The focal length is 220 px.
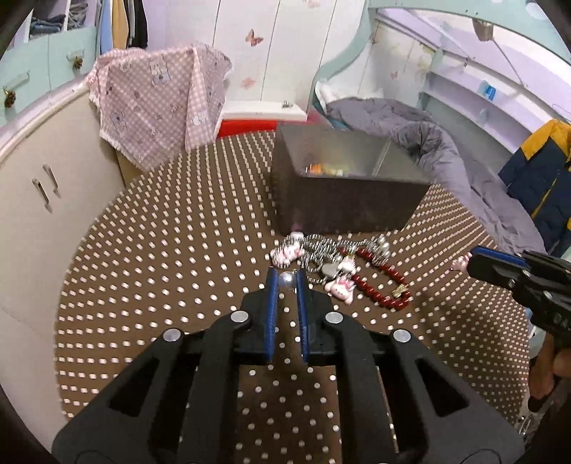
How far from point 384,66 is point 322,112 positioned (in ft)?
2.608

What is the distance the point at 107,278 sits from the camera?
0.421 ft

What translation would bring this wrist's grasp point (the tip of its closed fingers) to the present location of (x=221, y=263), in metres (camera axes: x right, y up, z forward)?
(-0.050, 0.002, 0.033)

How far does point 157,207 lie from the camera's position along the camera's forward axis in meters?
0.192

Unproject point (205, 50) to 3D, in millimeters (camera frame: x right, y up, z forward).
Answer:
(-377, 788, 740)

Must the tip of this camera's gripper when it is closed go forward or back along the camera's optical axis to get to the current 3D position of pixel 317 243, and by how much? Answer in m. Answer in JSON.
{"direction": "forward", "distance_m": 0.058}

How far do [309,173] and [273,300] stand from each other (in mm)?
92

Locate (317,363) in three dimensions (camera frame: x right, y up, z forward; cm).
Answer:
(1.1, -4.9, 6.4)

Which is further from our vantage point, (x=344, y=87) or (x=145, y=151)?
(x=344, y=87)

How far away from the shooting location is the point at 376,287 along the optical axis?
0.168 meters

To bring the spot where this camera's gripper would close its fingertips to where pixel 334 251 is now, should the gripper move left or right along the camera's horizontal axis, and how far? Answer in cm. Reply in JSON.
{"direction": "right", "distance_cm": 4.1}

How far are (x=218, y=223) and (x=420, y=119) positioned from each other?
1664 mm

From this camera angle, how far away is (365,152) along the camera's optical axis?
246 mm

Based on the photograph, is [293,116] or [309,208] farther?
[293,116]

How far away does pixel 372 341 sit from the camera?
6.3 cm

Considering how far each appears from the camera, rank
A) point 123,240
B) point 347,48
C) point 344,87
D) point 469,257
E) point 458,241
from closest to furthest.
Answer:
point 469,257 → point 123,240 → point 458,241 → point 347,48 → point 344,87

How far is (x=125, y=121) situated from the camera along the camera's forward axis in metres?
0.678

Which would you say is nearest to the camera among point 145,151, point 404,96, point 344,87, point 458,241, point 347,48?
point 458,241

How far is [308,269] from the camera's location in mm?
170

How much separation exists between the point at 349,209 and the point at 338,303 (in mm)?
77

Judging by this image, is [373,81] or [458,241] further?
[373,81]

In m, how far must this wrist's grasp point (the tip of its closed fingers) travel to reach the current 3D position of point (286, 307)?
0.031

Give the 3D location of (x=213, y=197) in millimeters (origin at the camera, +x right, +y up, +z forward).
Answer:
(-74, 24, 215)

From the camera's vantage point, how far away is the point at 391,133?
1067 millimetres

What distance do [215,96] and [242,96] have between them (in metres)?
0.420

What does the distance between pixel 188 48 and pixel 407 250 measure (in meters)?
0.928

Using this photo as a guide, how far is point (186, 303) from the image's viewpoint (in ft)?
0.442
